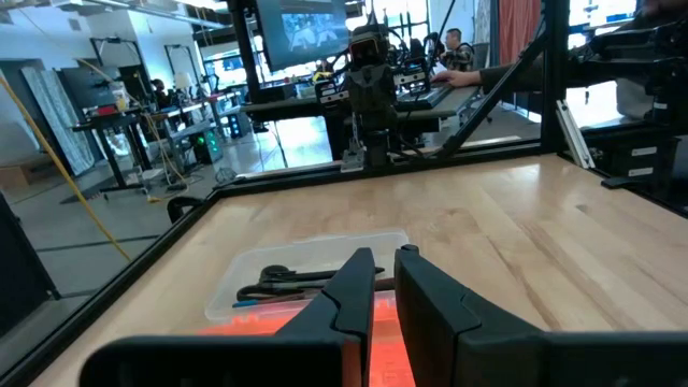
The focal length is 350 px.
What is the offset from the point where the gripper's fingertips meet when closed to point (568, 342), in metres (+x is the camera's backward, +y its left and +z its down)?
(0.074, -0.013, -0.004)

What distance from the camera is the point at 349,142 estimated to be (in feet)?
2.526

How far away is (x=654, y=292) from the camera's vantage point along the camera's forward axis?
1.060 feet

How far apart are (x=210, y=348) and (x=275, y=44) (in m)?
1.222

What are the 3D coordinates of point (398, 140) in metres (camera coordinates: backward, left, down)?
(-0.821, -0.121, -0.134)

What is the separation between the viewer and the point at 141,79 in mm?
3437

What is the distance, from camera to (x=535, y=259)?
1.311 feet

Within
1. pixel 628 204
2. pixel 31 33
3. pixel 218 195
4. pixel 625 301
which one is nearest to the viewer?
pixel 625 301

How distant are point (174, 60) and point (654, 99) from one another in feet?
16.056

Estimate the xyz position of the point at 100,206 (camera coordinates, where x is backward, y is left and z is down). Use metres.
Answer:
(-3.434, 2.450, 0.098)

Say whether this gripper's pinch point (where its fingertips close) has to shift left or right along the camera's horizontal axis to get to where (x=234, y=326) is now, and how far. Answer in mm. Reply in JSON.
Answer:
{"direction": "left", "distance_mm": 117}

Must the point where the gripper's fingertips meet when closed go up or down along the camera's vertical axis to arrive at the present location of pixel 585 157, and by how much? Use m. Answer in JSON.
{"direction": "up", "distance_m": 0.094}

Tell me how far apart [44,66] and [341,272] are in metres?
4.822

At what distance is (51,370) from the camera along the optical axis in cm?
35.8

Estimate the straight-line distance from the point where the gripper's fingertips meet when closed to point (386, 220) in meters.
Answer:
0.450

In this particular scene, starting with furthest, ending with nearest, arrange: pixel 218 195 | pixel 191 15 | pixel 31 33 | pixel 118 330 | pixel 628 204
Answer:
pixel 191 15, pixel 31 33, pixel 218 195, pixel 628 204, pixel 118 330

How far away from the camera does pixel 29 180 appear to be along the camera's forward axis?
140.80 inches

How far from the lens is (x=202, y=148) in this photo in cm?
385.5

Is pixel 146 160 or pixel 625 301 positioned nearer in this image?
pixel 625 301

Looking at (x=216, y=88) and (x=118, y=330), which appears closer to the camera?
(x=118, y=330)

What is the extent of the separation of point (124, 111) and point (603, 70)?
146.99 inches

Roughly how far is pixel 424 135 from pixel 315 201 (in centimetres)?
50.5

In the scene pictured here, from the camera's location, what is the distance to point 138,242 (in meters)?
2.465

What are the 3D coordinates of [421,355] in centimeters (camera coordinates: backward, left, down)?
(-7.9, -1.7, 3.6)

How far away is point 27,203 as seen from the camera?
3.566 metres

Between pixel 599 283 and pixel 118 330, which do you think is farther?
pixel 118 330

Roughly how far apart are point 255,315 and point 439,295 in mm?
300
